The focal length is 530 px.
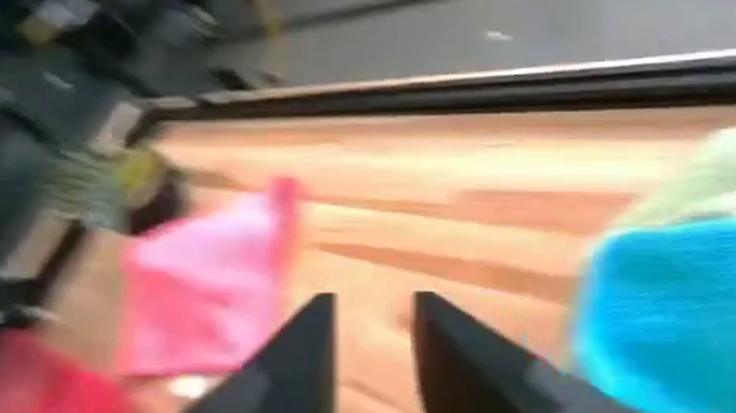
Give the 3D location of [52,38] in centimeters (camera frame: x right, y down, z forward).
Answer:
(-192.4, -102.9, 308.3)

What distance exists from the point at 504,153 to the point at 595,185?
0.239 ft

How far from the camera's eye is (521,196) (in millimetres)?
362

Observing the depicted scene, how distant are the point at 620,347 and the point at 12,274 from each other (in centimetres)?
76.6

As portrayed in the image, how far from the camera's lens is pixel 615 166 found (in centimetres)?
33.8

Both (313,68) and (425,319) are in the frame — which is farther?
(313,68)

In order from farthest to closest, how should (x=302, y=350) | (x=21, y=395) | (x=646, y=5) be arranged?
(x=646, y=5) > (x=21, y=395) > (x=302, y=350)

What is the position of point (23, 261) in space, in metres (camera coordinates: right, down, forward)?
(-0.498, 0.079, 0.716)

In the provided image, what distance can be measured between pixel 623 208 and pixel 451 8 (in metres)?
1.849

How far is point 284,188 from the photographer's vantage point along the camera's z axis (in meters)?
0.492

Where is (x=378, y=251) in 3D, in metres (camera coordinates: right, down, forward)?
(0.007, 0.035, 0.401)

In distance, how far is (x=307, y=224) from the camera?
1.521 ft

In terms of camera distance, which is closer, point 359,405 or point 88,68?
point 359,405

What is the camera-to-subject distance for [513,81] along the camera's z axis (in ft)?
1.363

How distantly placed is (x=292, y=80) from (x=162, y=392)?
6.792 feet

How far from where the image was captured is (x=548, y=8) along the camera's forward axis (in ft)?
5.639

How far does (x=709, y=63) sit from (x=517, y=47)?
1.451m

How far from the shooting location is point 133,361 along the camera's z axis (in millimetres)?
468

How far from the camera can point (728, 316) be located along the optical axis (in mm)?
220

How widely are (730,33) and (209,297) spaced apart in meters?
1.401

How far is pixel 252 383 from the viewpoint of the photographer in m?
0.066

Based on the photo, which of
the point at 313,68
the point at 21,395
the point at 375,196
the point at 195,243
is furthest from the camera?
the point at 313,68

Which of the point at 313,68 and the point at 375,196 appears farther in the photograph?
the point at 313,68
